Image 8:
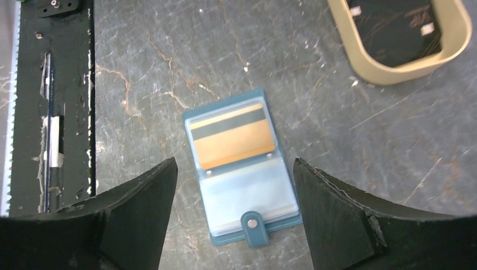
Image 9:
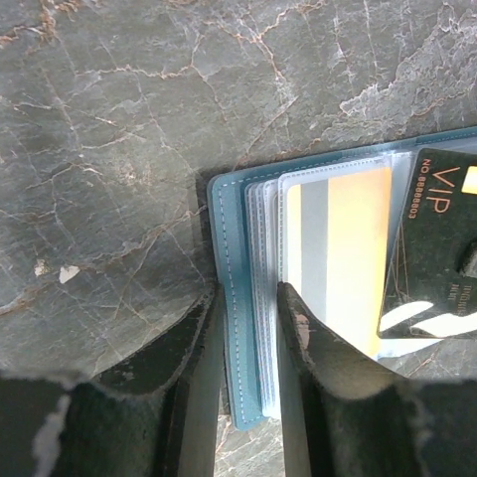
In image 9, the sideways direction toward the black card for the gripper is right.
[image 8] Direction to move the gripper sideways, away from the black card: left.
